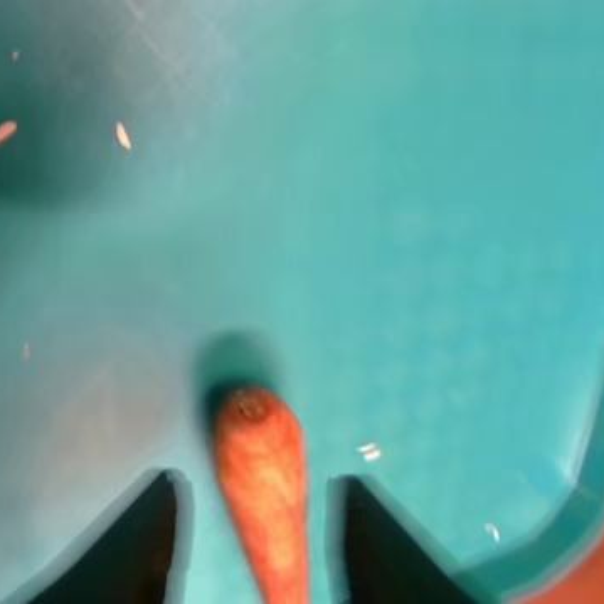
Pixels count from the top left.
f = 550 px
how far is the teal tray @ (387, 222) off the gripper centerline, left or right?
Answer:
Right by 4.0 cm
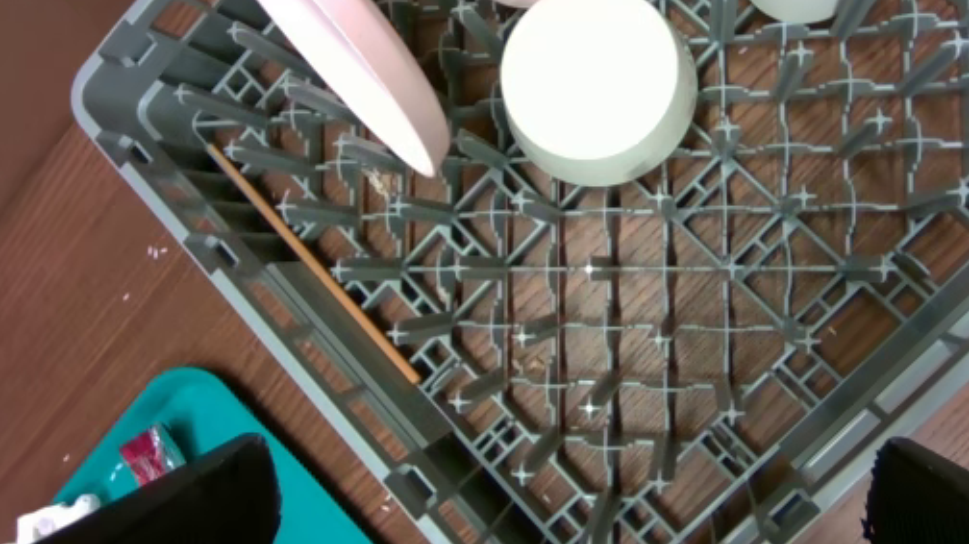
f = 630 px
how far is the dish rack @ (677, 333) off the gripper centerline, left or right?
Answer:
Right by 6.8 cm
